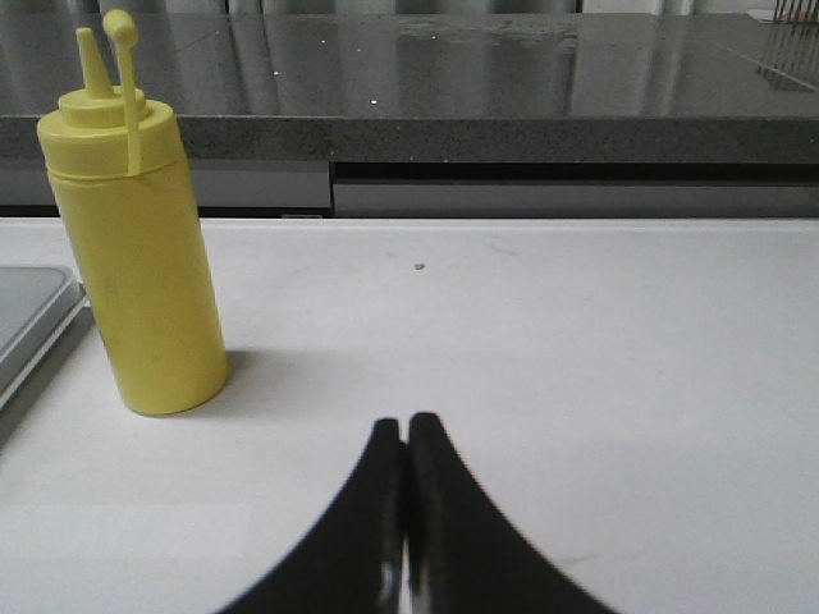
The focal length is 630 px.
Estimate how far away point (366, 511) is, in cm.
8.1
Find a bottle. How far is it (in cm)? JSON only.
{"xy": [111, 143], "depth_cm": 28.0}
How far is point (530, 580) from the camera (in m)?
0.066
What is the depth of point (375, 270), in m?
0.504
